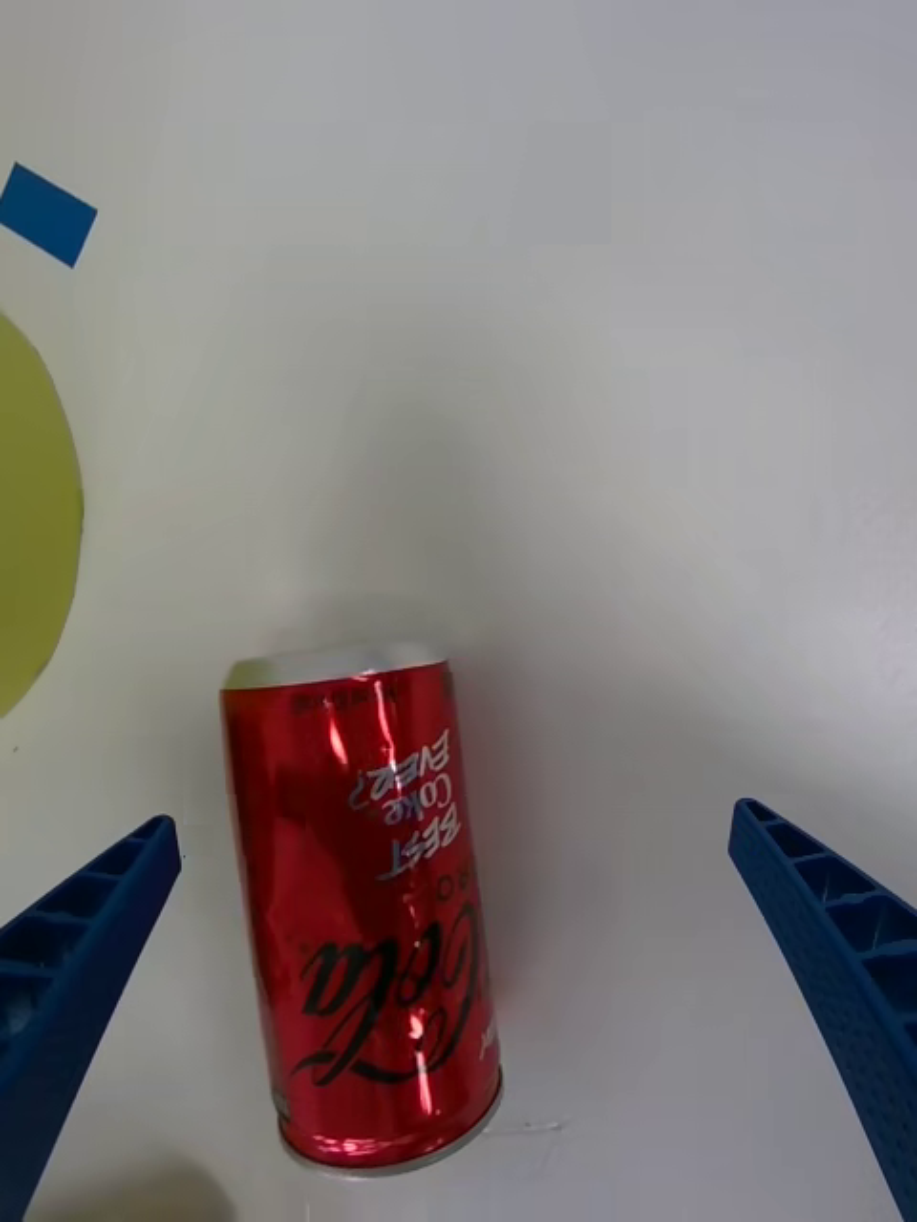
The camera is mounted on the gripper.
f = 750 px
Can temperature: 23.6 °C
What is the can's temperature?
The can's temperature is 23.6 °C.
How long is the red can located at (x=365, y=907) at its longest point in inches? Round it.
4 inches
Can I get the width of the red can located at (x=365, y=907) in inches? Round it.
2 inches
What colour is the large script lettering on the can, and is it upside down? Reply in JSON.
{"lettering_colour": "black", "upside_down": true}
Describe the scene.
A red Coca-Cola can sits on a plain whitish surface between two dark blue gripper fingers. Part of a yellow-green rounded shape and a small blue rectangle are visible at the left. The rest of the surface is mostly empty.
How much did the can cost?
I can't tell the can's price from the photo.
